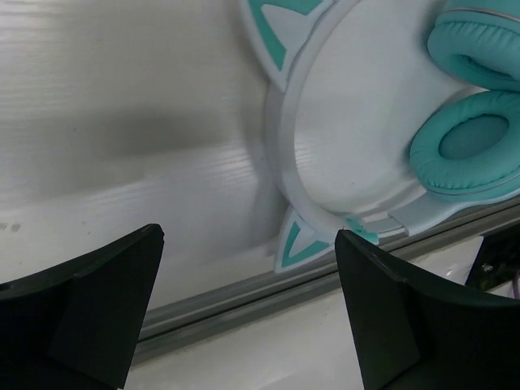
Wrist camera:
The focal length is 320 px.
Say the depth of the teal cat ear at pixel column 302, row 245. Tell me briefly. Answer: The depth is 21.8 cm.
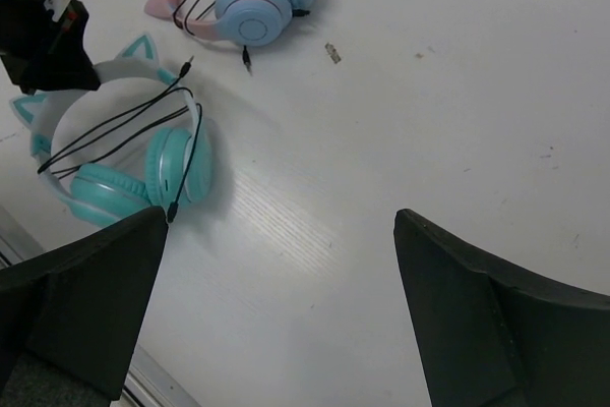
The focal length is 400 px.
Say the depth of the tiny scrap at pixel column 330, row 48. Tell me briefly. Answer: The depth is 48.6 cm.
